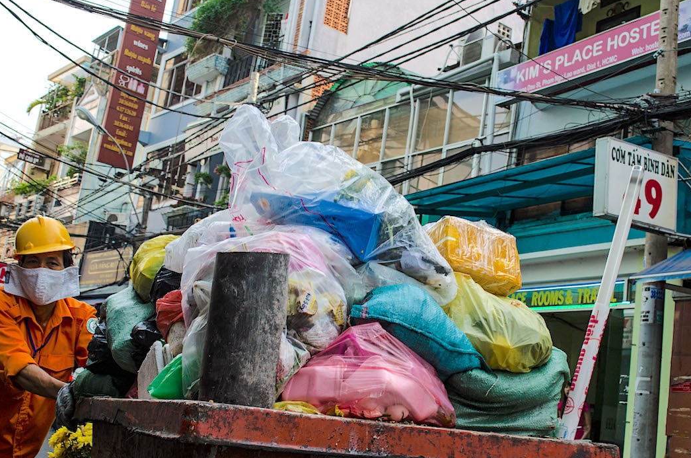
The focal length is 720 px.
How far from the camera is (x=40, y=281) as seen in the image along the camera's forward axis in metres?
3.24

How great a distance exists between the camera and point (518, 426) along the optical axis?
2.41 m

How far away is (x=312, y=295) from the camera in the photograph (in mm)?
2231

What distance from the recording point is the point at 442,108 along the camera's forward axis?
14.5 meters

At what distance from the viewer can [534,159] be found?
40.2 feet

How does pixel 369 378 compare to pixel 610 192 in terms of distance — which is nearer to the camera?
pixel 369 378

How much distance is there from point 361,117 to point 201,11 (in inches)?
360

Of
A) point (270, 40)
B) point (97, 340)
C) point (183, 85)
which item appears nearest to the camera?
point (97, 340)

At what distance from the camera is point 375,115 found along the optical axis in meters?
16.2

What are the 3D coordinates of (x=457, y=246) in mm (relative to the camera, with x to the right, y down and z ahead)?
(483, 74, 3124)

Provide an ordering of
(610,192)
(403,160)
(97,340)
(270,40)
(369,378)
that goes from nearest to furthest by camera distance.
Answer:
(369,378), (97,340), (610,192), (403,160), (270,40)

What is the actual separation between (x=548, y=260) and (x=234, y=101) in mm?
12415

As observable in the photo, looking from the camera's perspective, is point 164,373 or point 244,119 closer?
point 164,373

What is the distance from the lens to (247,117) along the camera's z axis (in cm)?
312

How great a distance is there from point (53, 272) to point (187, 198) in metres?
17.9

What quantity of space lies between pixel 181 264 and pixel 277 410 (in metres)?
1.42

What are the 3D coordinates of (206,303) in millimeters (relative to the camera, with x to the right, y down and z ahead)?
(-423, 225, 2199)

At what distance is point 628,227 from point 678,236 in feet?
13.4

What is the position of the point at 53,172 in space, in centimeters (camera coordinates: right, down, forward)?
(-1484, -288, 3658)

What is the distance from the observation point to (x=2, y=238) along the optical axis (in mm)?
37951

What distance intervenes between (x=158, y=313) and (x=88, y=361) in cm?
52

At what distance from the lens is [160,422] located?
1.65 metres
